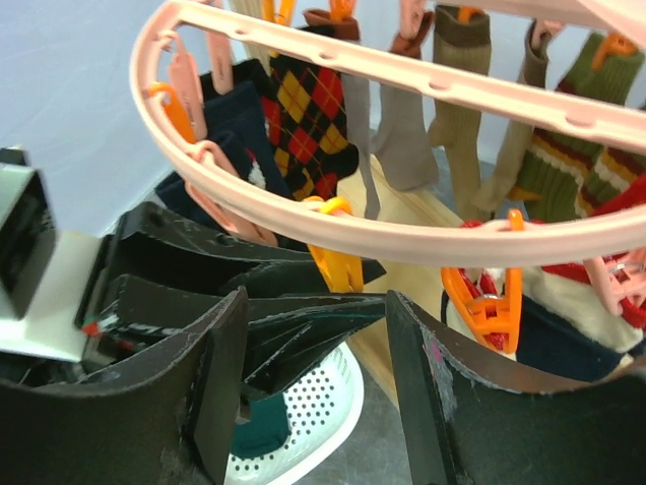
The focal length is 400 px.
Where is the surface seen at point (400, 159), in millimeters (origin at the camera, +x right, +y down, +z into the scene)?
(90, -97, 461)

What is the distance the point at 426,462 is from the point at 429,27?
386mm

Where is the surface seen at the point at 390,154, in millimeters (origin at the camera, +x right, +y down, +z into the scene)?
(78, -101, 457)

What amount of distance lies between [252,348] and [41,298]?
0.090 m

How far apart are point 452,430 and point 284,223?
90 millimetres

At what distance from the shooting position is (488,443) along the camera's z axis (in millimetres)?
61

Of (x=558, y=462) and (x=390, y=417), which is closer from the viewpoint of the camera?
(x=558, y=462)

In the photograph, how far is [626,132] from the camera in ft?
0.504

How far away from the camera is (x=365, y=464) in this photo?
1.540ft

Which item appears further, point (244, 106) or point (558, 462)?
point (244, 106)

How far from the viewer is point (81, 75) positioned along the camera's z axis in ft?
2.155

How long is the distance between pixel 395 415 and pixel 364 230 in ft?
1.417

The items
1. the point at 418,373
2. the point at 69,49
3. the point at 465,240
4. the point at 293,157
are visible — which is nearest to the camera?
the point at 418,373

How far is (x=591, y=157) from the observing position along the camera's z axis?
1.172ft

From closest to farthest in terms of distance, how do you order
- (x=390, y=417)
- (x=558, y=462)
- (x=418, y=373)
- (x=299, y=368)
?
(x=558, y=462) < (x=418, y=373) < (x=299, y=368) < (x=390, y=417)

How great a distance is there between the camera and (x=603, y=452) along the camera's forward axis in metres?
0.041

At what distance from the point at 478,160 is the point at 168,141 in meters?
0.453

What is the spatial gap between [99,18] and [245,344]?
73.3 centimetres

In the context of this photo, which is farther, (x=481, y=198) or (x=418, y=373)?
(x=481, y=198)

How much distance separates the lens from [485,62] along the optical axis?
0.395 meters

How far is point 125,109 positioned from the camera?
74.0cm

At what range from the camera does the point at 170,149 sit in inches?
6.79

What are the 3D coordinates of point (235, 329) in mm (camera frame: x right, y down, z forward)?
(-28, 28, 125)
